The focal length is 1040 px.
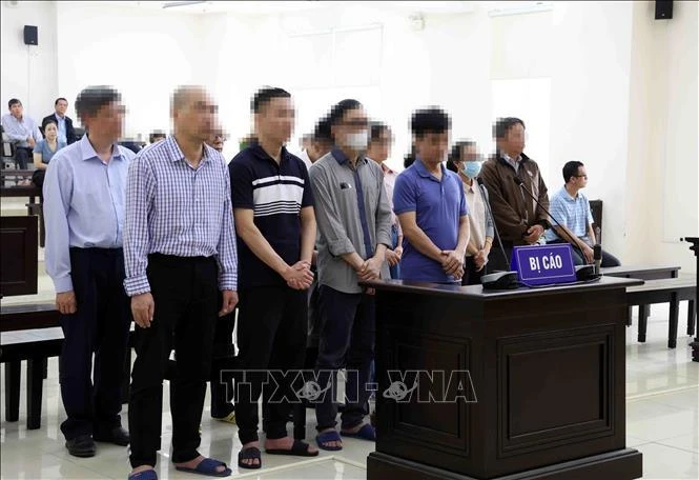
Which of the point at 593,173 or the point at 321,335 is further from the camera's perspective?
the point at 593,173

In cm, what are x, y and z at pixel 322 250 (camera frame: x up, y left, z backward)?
(-4, 11, -418)

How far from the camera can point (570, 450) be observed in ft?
11.8

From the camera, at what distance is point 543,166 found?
42.0 ft

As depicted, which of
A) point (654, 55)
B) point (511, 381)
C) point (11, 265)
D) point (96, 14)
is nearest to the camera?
point (511, 381)

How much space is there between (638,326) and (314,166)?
3918 mm

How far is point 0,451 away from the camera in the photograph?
3953 mm

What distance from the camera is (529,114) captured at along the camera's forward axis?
13.1 meters

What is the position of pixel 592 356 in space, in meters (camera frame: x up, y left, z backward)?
(-0.41, -0.86, -3.68)

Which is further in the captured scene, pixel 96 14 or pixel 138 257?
pixel 96 14

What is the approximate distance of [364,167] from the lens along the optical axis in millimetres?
4238

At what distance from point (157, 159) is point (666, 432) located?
8.58ft

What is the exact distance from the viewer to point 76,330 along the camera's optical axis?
397cm

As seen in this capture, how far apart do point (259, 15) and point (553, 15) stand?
24.1 ft

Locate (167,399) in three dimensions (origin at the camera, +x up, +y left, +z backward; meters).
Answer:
(-0.80, 0.91, -5.21)

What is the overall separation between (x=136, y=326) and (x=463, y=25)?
35.4 feet

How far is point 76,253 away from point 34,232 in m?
0.28

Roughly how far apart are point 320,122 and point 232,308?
1.35 meters

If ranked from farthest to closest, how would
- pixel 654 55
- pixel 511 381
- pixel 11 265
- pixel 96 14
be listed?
pixel 96 14 > pixel 654 55 > pixel 11 265 > pixel 511 381

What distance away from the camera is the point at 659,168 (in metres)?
11.5

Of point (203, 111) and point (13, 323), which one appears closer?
point (203, 111)

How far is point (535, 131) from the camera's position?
43.1 ft

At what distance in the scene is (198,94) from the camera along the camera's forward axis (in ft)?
11.7
